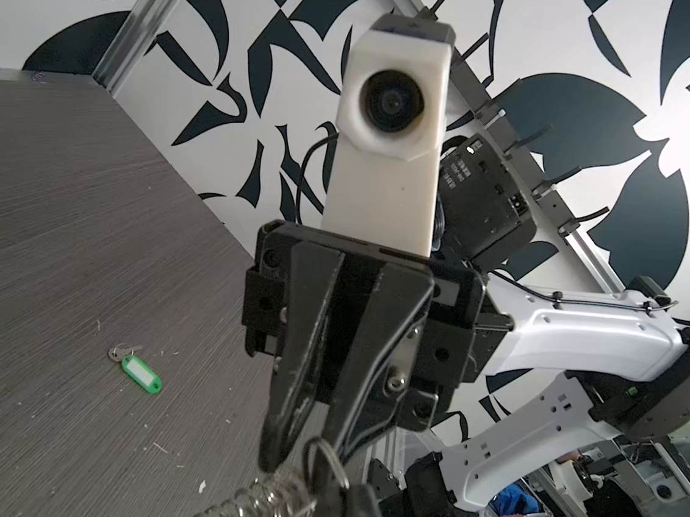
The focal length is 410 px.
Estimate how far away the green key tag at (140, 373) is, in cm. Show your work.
True size ≈ 4.9 cm
Opposite edges: (124, 358), (159, 390)
Size in the image = √((159 − 124)² + (390 − 358)²) = 47 px
Distance = focal length × true size / size in the image = 410 × 4.9 / 47 = 42.7 cm
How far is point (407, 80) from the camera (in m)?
0.125
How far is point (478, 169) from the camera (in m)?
0.220
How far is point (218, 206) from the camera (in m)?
0.791
